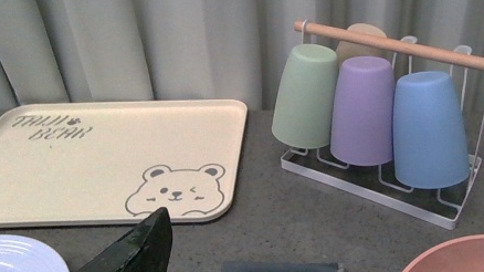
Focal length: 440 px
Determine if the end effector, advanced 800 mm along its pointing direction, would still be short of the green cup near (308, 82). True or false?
False.

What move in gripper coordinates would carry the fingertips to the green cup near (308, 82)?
Left 8 mm, down 137 mm, forward 365 mm.

